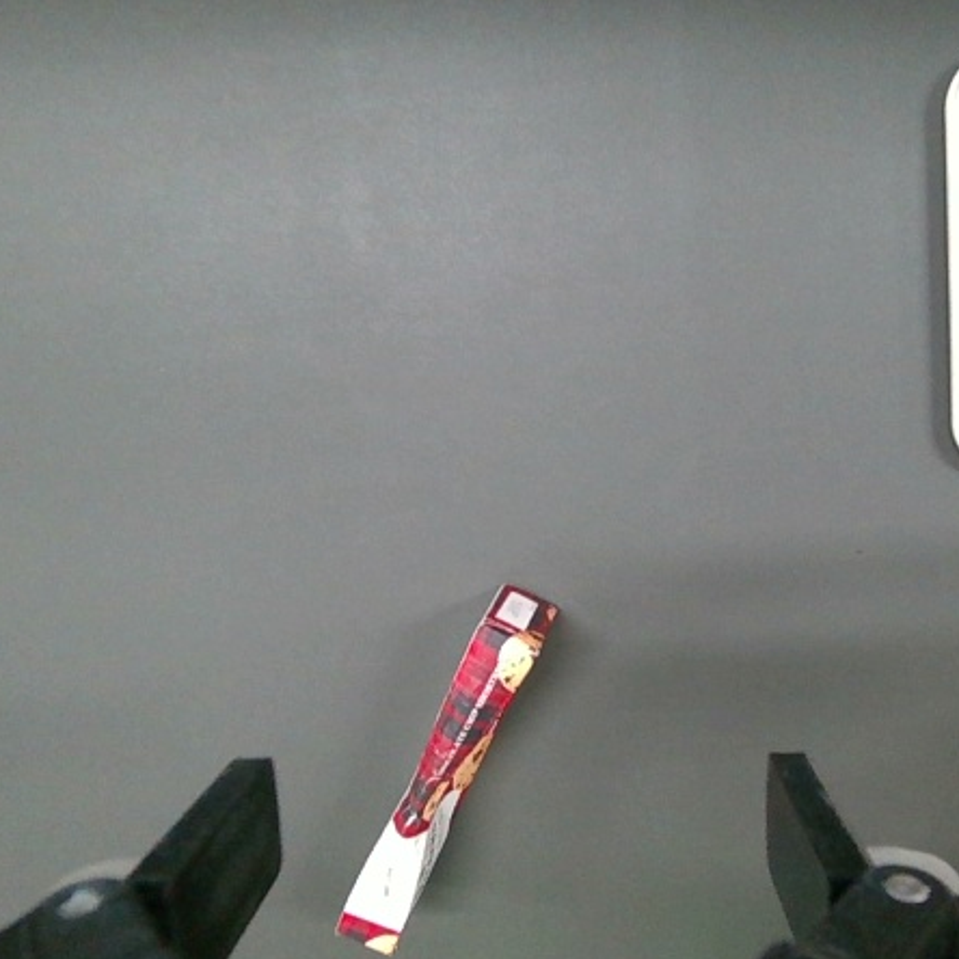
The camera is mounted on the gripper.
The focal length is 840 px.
side shift to align with the box at pixel 461,757 (inches; positive means right) = -2.4
the box at pixel 461,757 ahead of fingertips along the gripper's pointing direction (inches) = 13.6
